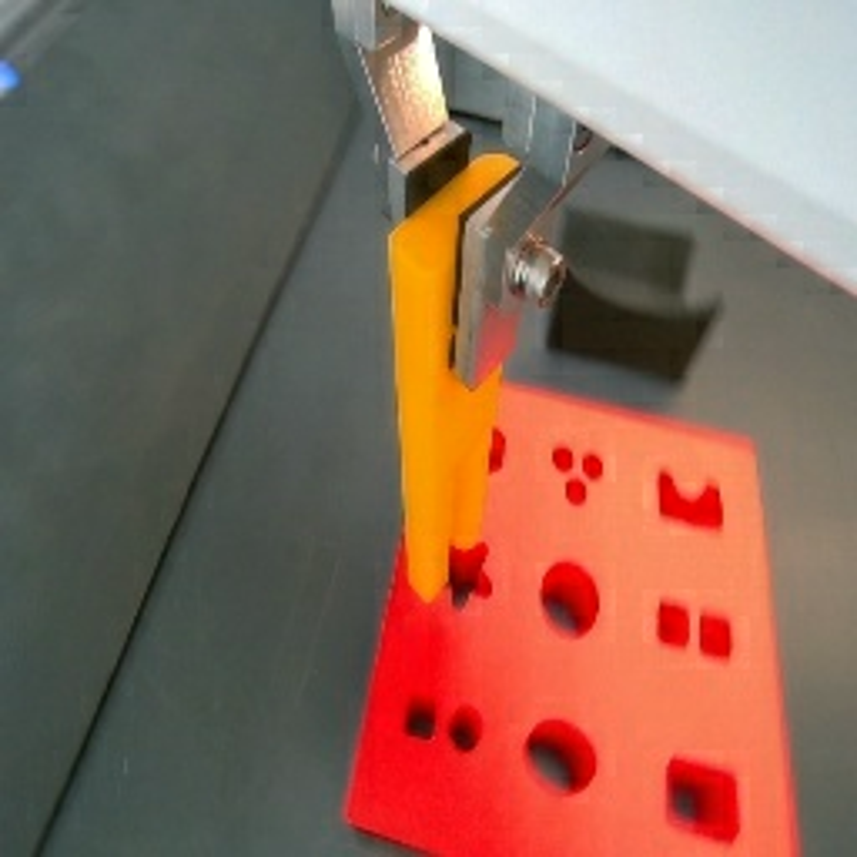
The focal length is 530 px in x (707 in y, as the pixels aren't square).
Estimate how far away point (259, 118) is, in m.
0.491
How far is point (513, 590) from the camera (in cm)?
31.9
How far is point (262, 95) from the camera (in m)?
0.497
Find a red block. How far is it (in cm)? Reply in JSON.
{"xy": [604, 684], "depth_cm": 29.7}
